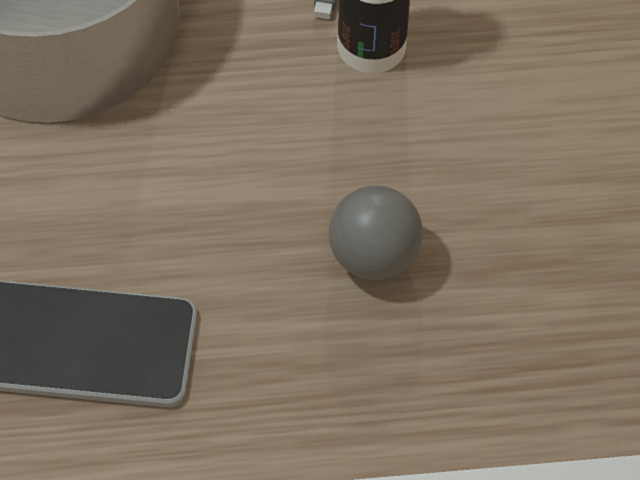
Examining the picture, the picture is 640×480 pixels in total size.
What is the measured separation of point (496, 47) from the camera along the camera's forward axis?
1420mm

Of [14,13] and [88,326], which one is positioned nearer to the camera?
[88,326]

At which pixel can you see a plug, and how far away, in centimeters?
[323, 8], 142.3 centimeters

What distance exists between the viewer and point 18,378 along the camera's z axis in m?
1.282

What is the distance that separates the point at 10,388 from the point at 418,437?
0.240 metres

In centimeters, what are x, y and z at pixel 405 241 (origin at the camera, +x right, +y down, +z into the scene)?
(5.0, 0.1, 129.1)

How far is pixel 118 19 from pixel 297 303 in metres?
0.201

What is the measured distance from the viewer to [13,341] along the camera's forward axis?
1294mm

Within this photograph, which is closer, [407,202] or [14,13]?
[407,202]

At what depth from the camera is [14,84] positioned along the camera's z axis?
1346mm

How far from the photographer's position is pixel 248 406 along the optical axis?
1284mm

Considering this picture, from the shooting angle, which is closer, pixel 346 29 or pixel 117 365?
pixel 117 365

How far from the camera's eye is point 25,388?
1280 millimetres

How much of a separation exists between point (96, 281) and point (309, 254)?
0.427ft

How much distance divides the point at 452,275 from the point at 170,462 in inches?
8.22

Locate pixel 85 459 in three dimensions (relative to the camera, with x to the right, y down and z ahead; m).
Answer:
(-0.135, 0.127, 1.265)

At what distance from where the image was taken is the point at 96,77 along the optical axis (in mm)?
1352

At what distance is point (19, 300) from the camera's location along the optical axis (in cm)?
130.9
